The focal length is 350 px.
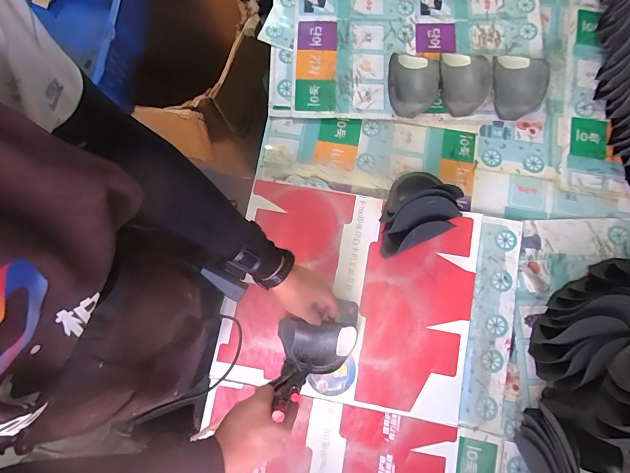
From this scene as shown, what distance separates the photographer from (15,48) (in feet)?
0.812

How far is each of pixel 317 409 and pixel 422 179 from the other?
49.1 cm

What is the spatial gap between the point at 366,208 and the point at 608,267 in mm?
488

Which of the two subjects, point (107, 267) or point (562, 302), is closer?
point (107, 267)

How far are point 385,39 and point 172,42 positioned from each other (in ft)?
2.847

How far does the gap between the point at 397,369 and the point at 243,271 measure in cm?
36.5

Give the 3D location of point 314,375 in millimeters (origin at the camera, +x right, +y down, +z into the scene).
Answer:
(-1, 262, 666)

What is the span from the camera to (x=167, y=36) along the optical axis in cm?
127.0

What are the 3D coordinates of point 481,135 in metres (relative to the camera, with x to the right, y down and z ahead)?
(0.355, -0.216, 0.754)

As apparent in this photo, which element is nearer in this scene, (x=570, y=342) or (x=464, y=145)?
(x=570, y=342)

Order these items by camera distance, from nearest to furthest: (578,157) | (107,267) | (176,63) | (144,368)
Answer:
(107,267)
(144,368)
(578,157)
(176,63)

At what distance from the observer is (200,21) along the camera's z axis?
1.185 meters

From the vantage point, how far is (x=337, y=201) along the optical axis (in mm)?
722

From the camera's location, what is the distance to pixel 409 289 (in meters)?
0.688

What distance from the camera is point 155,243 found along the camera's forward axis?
0.485 m

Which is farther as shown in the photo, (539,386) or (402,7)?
(402,7)

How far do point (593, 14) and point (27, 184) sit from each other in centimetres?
114.1

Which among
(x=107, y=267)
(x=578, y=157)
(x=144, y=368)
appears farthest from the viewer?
(x=578, y=157)

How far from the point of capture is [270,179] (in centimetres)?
73.7

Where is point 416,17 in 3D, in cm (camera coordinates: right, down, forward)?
(23.2, -50.1, 80.6)

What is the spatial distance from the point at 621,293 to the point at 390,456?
1.583 feet

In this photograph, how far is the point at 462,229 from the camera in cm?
69.5

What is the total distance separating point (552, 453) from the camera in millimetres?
564
